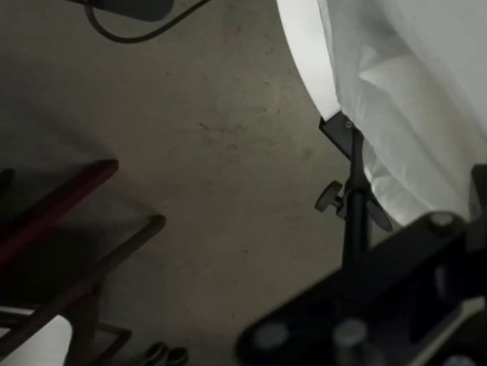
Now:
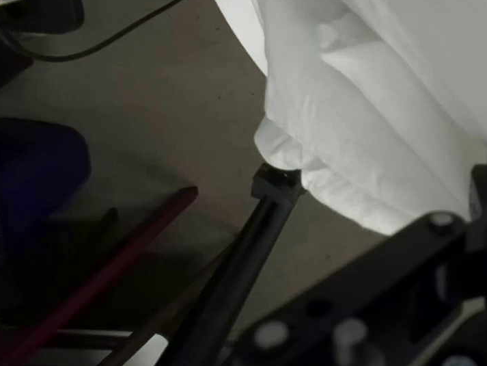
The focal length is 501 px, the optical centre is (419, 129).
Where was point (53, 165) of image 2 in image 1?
out of view
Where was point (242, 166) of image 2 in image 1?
[174, 148]
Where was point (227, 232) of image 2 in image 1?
[141, 213]
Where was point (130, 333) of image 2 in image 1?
[31, 312]
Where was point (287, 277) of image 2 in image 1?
[197, 267]
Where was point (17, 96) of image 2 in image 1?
out of view
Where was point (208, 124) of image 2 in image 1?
[148, 98]
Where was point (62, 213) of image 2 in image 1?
out of view
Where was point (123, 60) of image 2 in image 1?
[65, 14]
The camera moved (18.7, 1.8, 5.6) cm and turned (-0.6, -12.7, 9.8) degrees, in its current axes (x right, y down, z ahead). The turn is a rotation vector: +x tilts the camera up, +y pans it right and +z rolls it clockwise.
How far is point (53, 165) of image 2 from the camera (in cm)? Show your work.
Same point in image 1: out of view, so can't triangulate
Depth ≈ 139.3 cm
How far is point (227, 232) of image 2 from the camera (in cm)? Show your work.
Same point in image 1: (141, 213)
Lens distortion: small
Without the rotation = (141, 213) rotated by (0.6, 12.7, -9.8) degrees = (288, 234)
Disparity in x = 288 − 227 = 61 px
Pixels from centre = 288 − 419 = -131 px
Depth = (focal length × move right − pixels from centre × move ahead) / disparity = (501 × 18.7 − (-131) × 5.6) / 61 = (9368.7 − (-733.6)) / 61 = 10102.3 / 61 = 165.6 cm
